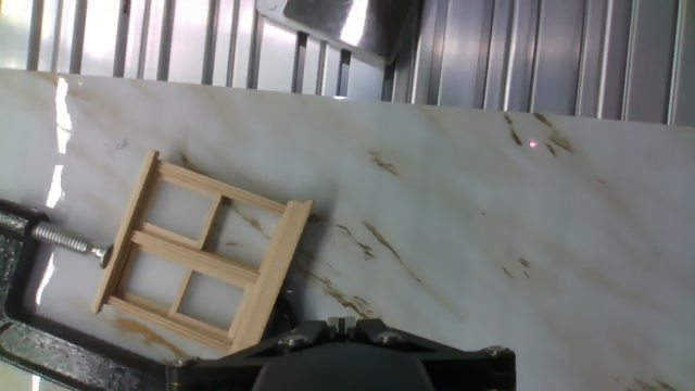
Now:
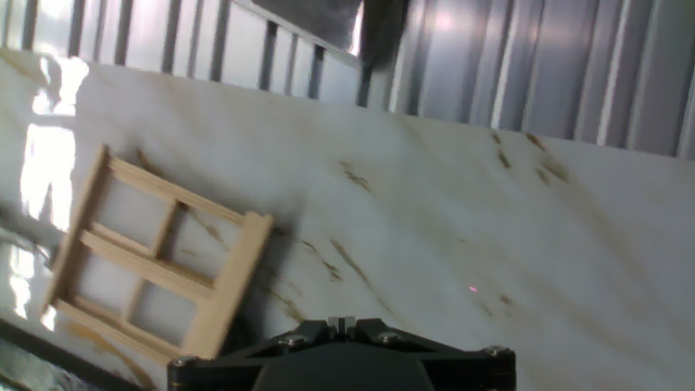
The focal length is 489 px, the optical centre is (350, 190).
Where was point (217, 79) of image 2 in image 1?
[253, 87]
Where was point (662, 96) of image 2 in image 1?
[648, 73]
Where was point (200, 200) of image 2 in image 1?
[244, 194]
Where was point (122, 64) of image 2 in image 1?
[164, 80]
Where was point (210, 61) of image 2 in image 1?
[246, 73]
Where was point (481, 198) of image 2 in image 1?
[498, 174]
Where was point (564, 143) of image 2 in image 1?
[567, 119]
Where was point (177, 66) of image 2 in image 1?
[216, 79]
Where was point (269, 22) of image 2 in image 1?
[299, 32]
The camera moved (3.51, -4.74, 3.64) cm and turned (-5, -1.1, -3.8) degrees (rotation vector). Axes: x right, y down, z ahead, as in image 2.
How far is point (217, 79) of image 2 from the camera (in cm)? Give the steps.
In image 1: (253, 87)
Lens distortion: small
Without the rotation = (253, 87) rotated by (5, 1.1, 3.8) degrees = (269, 36)
Disparity in x = 269 - 217 = 52 px
Pixels from centre = 269 - 350 = -81 px
Depth = (focal length * move right - pixels from centre * move ahead) / disparity = (489 * 3.51 - (-81) * 3.64) / 52 = (1716.39 - (-294.84)) / 52 = 2011.23 / 52 = 38.7 cm
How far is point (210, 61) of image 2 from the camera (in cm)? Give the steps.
In image 1: (246, 73)
Lens distortion: small
Without the rotation = (246, 73) rotated by (5, 1.1, 3.8) degrees = (263, 21)
Disparity in x = 263 - 210 = 53 px
Pixels from centre = 263 - 350 = -87 px
Depth = (focal length * move right - pixels from centre * move ahead) / disparity = (489 * 3.51 - (-87) * 3.64) / 53 = (1716.39 - (-316.68)) / 53 = 2033.07 / 53 = 38.4 cm
